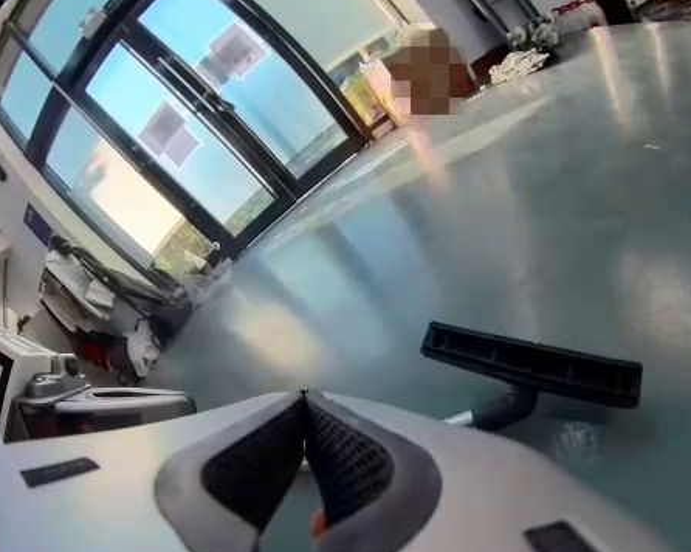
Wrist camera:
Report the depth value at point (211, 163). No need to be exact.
1.7 m.
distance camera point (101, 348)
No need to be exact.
1.6 m.
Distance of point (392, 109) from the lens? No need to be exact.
1.6 m.
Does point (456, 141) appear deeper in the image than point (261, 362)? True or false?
True.
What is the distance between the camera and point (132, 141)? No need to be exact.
1.4 m.
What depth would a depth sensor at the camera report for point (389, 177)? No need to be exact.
1.0 m.
